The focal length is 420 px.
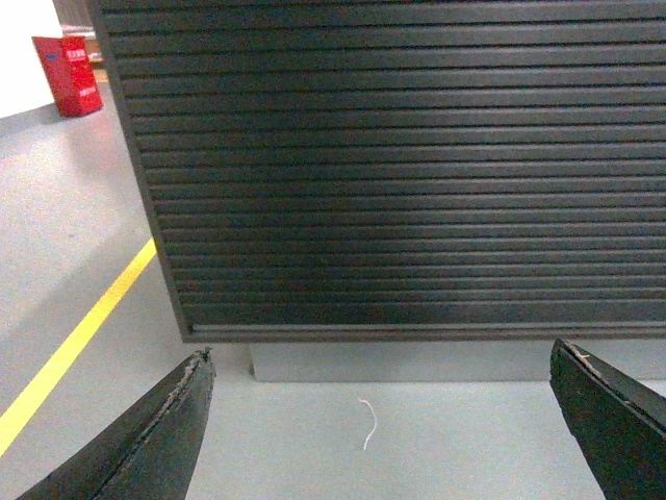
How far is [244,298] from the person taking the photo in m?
0.65

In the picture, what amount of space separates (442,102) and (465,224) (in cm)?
16.8

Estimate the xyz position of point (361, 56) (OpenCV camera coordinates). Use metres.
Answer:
(0.023, -0.233, 0.481)

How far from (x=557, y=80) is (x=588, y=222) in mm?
201

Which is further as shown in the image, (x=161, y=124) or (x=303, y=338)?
(x=303, y=338)

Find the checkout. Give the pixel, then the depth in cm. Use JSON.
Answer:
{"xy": [415, 177], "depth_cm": 54.7}

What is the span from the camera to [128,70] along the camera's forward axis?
499 mm

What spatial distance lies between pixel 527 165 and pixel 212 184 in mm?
416

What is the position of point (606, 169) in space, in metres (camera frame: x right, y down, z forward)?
(0.344, -0.115, 0.537)

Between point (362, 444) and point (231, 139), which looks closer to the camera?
point (231, 139)

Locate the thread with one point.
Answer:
(373, 422)

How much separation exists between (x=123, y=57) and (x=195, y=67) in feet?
0.28

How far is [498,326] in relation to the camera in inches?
26.29

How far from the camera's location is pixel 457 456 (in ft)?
2.17

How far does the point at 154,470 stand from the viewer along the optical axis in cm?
7.4

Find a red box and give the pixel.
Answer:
[69, 73]

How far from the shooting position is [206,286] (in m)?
0.64

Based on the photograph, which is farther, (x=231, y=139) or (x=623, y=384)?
(x=231, y=139)

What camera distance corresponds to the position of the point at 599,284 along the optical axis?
623 millimetres

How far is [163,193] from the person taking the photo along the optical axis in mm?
571
